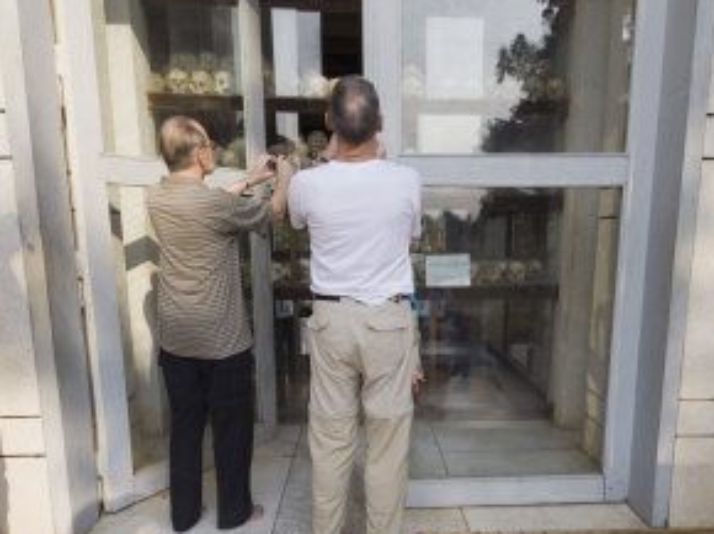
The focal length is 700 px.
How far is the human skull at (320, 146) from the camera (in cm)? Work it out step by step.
Edges: (316, 130), (316, 166)
Real size ≈ 24.2 cm
Apparent size = 166 − 130 = 36 px
Distance from the camera = focal length × real size ÷ apparent size = 700 × 24.2 ÷ 36 = 470.6 cm
